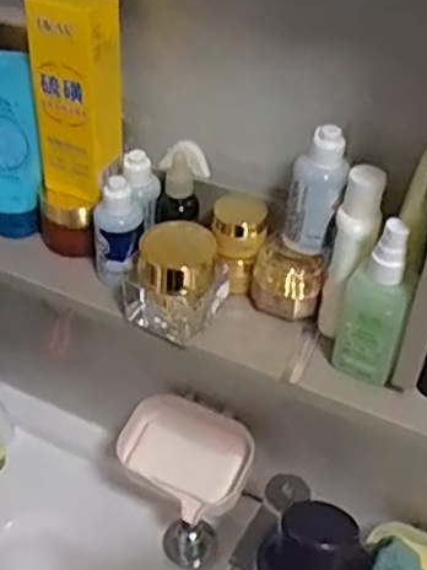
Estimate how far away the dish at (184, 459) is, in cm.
79.5
